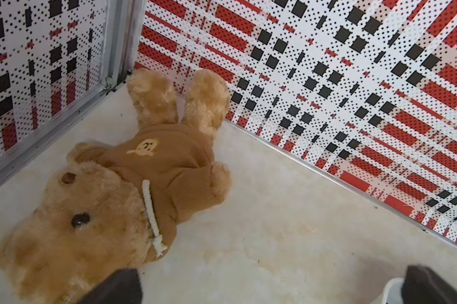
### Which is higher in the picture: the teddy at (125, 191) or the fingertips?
the teddy at (125, 191)

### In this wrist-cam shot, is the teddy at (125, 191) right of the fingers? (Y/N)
N

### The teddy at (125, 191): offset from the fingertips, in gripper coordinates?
5.5 in left, 3.8 in down and 6.2 in forward

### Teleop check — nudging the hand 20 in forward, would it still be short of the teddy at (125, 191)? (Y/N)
N

